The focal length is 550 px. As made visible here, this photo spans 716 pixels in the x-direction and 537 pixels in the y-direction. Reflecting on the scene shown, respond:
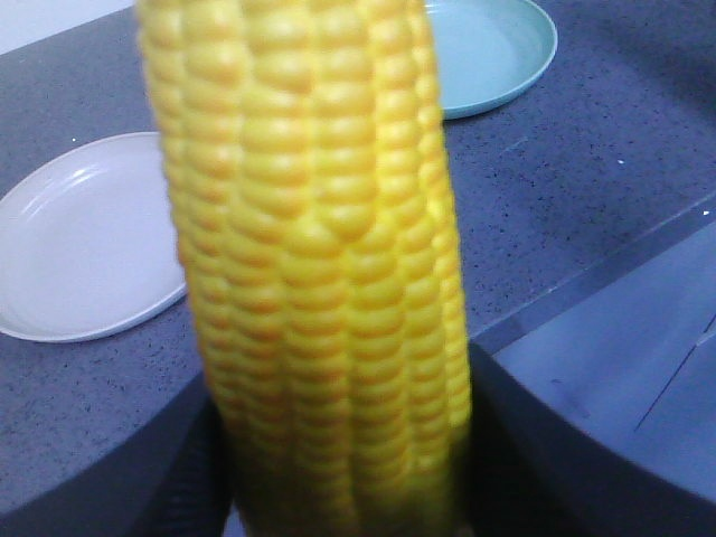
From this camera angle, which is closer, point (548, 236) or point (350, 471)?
point (350, 471)

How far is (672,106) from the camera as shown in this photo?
1.430 feet

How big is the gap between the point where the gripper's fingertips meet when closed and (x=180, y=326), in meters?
0.271

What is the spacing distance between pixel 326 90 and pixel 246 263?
2.5cm

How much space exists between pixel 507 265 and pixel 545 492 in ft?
1.001

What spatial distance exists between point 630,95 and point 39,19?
2.035 ft

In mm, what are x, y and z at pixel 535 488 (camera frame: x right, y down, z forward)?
(24, 30, 70)

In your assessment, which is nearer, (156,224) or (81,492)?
(81,492)

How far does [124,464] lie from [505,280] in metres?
0.309

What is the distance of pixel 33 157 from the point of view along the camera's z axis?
0.505 meters

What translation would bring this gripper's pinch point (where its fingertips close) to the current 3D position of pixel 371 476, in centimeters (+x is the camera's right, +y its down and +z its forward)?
(0.4, 0.4, -3.6)

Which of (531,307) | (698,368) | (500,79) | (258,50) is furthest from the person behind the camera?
(698,368)

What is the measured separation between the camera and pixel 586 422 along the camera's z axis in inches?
27.12

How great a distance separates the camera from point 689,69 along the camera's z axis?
46.1 cm

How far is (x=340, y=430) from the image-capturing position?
8.2 cm

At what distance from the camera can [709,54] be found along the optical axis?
0.471 metres

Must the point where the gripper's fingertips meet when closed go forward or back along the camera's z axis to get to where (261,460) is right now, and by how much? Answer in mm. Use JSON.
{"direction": "back", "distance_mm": 32}

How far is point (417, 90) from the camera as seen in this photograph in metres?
0.075

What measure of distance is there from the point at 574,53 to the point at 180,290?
1.290 feet

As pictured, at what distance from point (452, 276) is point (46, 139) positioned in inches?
20.98

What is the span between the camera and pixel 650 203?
0.380 metres

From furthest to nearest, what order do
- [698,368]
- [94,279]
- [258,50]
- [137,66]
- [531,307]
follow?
1. [698,368]
2. [137,66]
3. [94,279]
4. [531,307]
5. [258,50]

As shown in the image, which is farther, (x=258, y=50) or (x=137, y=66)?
(x=137, y=66)

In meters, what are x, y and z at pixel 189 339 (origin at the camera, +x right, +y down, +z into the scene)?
(-0.100, 0.058, 0.361)

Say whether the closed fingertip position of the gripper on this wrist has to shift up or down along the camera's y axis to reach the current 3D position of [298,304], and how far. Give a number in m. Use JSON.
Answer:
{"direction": "up", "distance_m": 0.023}

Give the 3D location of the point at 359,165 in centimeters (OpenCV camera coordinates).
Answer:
(0.2, -1.1, 7.1)

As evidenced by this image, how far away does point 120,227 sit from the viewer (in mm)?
425
